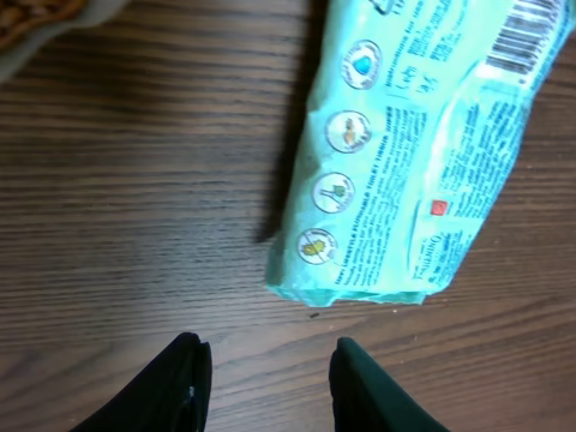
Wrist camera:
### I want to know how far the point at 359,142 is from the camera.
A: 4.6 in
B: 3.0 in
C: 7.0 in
A

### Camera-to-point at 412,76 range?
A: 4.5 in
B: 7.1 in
A

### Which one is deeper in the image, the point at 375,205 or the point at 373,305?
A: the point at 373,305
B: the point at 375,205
A

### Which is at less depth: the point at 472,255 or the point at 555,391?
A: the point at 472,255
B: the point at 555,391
A

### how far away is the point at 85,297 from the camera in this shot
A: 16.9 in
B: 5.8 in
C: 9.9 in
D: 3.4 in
B

